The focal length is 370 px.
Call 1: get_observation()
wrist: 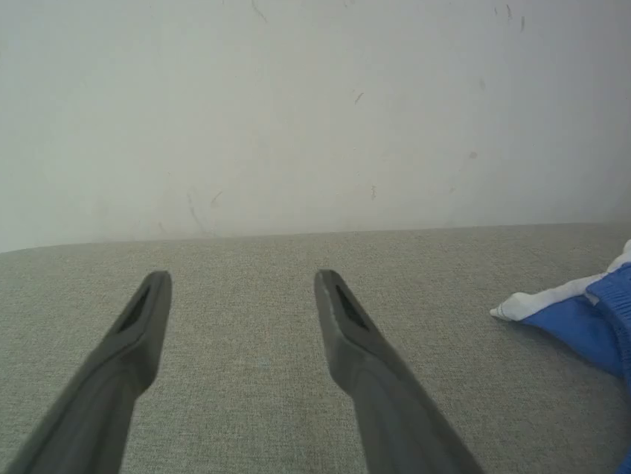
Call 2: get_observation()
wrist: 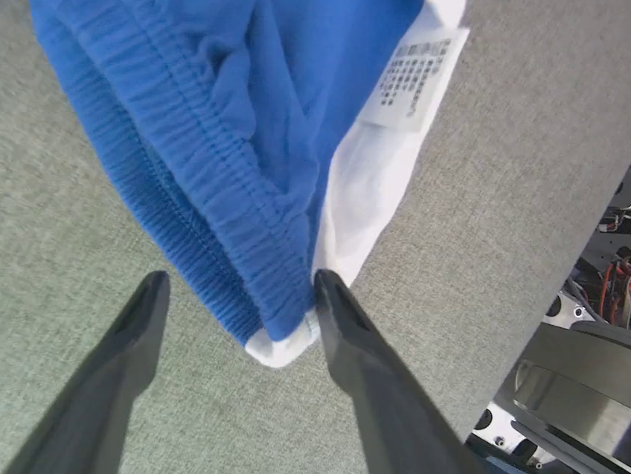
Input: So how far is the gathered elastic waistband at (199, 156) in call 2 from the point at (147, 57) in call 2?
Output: 0.023 m.
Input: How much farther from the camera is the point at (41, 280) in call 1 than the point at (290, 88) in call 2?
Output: 0.243 m.
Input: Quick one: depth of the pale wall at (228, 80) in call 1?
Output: 0.426 m.
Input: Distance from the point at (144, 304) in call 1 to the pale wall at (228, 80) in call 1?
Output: 0.402 m.
